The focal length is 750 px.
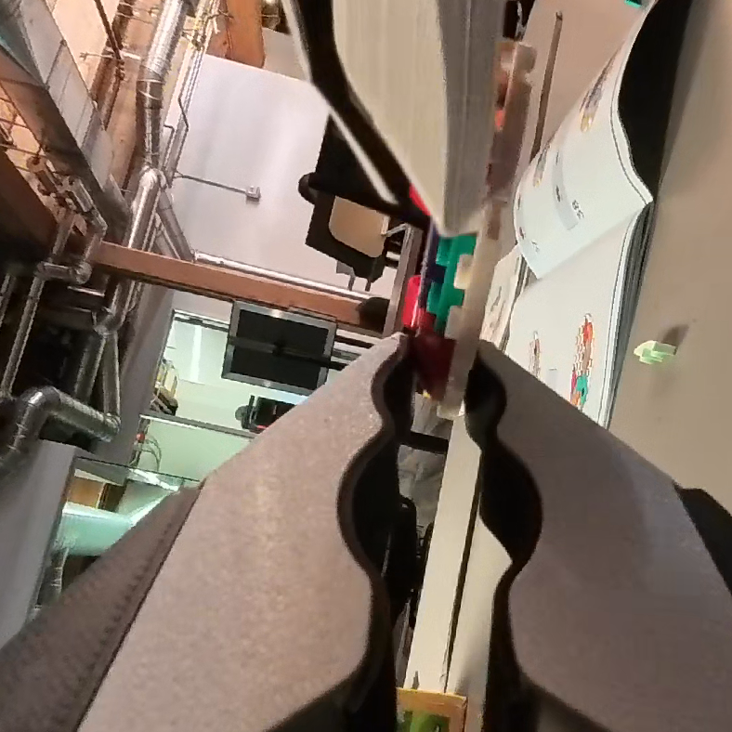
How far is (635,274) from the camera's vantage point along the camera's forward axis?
292mm

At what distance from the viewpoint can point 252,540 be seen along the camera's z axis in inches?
3.48

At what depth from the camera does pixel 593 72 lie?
1.481ft

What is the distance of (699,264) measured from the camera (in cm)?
23.9

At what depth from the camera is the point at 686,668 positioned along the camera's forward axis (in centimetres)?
6.8
